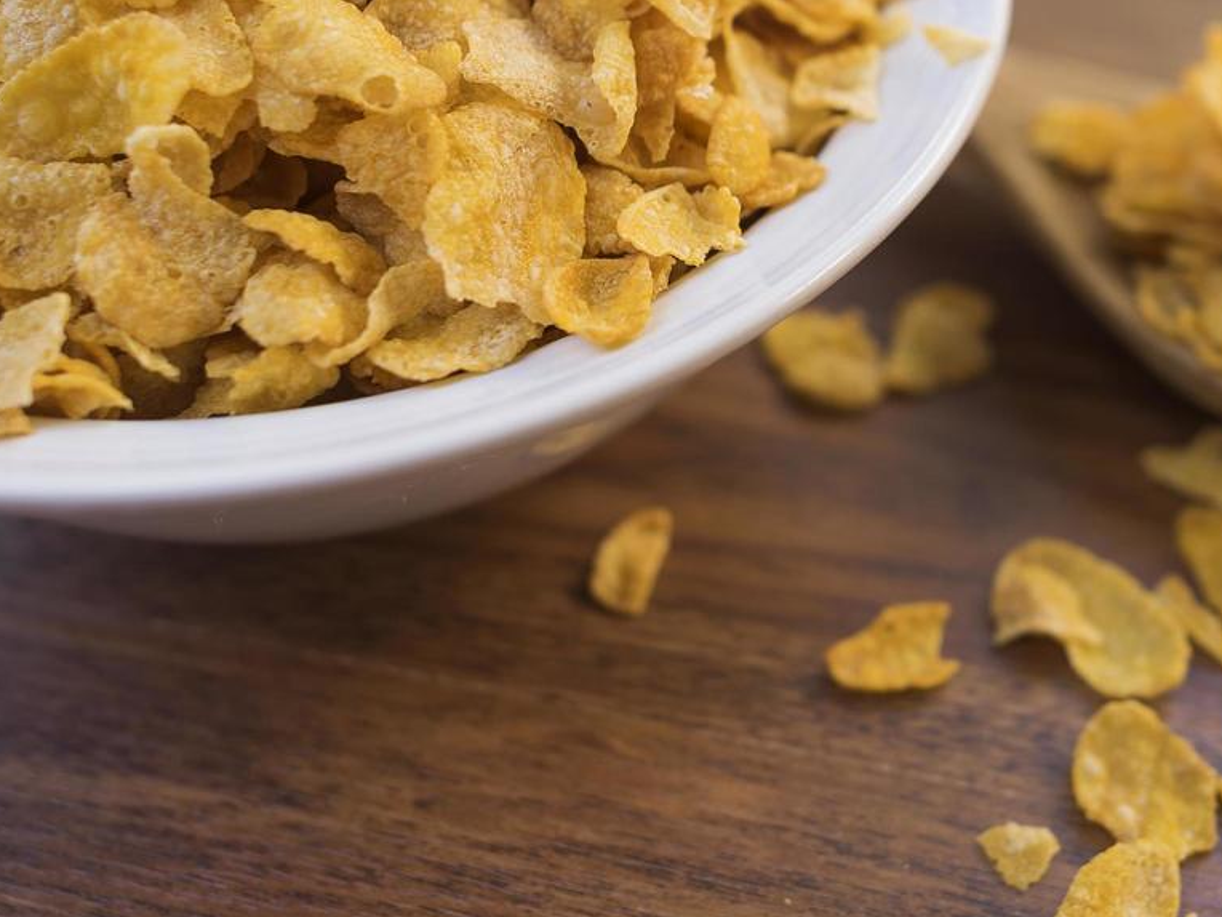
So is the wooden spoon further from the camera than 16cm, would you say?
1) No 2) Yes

2)

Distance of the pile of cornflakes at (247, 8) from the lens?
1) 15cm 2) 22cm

2)

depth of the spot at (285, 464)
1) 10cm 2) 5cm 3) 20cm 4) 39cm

3)

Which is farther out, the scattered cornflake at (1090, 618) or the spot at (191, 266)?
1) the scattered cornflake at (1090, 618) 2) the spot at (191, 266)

1)

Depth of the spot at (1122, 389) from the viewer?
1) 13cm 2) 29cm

2)

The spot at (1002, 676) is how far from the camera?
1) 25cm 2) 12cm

1)

